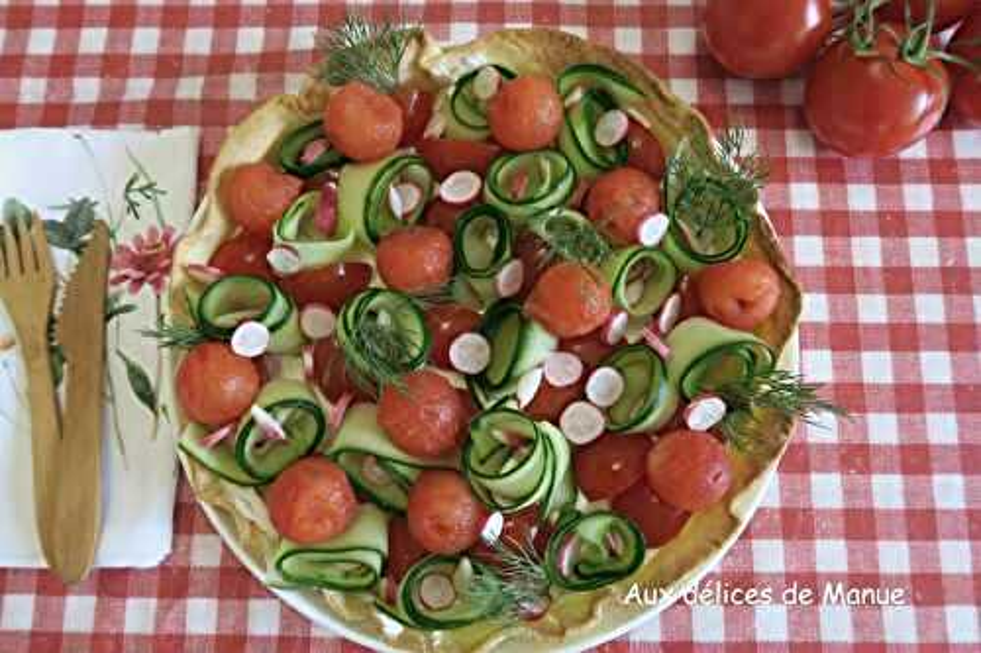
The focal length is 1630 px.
Compute the norm of the vector from the point at 587,330 to the dill sprig at 770,402. (in cm) No need to be exact. Write numbers in words. nine centimetres
Estimate how far the rolled cucumber slice at 381,455 lies from the red tomato slice at 328,283 in the physical scene. (in cm) No need to be exact. Write numbers in words. nine centimetres
Tell me how far into the scene the rolled cucumber slice at 381,455 sits, measured from the camera. (in cm) No need to be exact. Write numbers in words. seventy-one centimetres
is the dill sprig at 770,402 further away than 200 centimetres from cam
Yes or no? no
